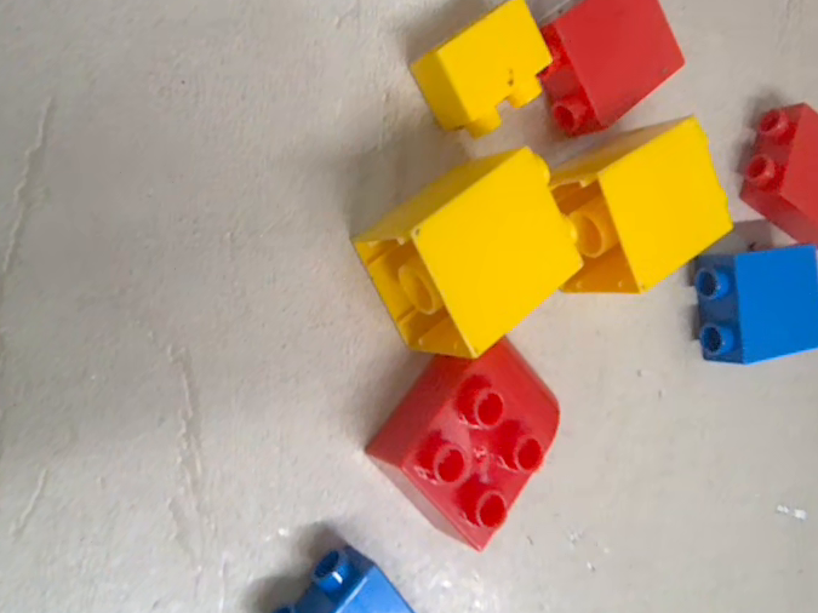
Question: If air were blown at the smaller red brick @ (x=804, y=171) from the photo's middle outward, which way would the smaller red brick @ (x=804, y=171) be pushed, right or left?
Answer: Right

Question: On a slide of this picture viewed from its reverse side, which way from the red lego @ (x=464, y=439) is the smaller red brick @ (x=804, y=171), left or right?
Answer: Left

